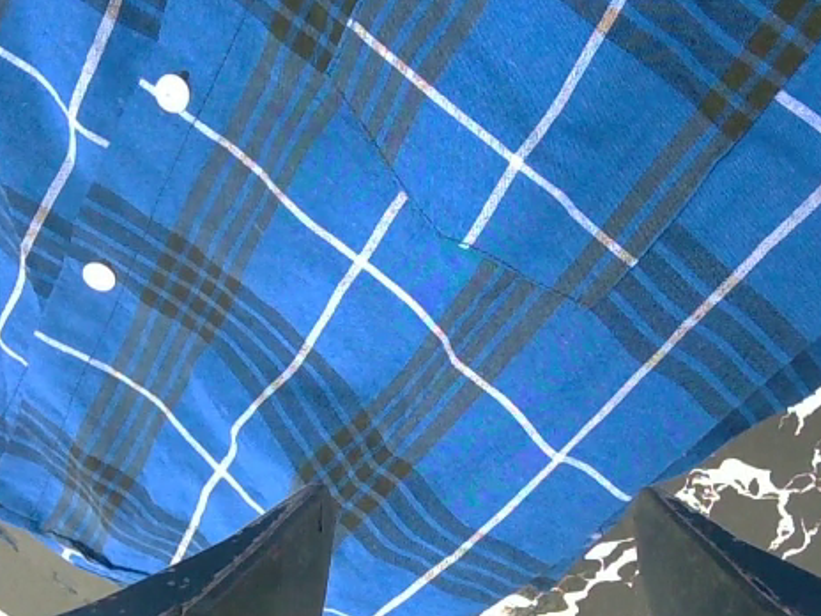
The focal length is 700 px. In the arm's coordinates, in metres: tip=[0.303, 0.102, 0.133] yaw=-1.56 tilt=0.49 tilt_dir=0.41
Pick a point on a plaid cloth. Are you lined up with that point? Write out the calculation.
Plaid cloth: at (469, 250)
Where the gripper would land: (542, 353)
Gap right in the image ≈ -0.028 m
Gap up in the image ≈ 0.030 m
Image right, in the arm's axes = (cos(yaw), sin(yaw)) = (cos(-1.56), sin(-1.56)) = (0.011, -1.000)
Image up, in the arm's axes = (-sin(yaw), cos(yaw)) = (1.000, 0.011)
Move = gap right × image right + gap up × image up = -0.028 × (0.011, -1.000) + 0.030 × (1.000, 0.011) = (0.030, 0.028) m
Target = tip + move = (0.303, 0.102) + (0.030, 0.028) = (0.333, 0.130) m
Distance to move = √(0.030² + 0.028²) = 0.041 m
Lined up (within 0.02 m)? 0.041 ≥ 0.02, so no
